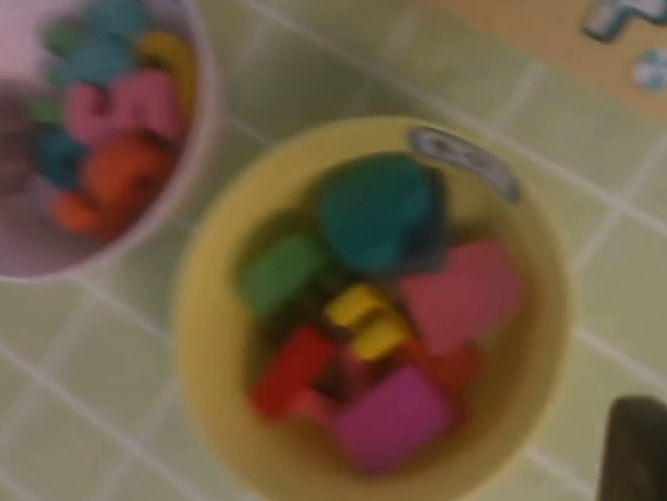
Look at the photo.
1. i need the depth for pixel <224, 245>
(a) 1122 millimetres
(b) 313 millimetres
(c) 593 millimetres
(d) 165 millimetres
b
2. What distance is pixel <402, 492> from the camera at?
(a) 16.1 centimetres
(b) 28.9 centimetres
b
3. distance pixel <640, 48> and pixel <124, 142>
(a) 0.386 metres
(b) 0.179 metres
b
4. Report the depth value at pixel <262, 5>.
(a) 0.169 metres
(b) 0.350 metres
b
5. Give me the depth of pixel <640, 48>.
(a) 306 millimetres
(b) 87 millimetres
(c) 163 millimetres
a
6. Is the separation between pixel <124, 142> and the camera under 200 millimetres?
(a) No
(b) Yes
a
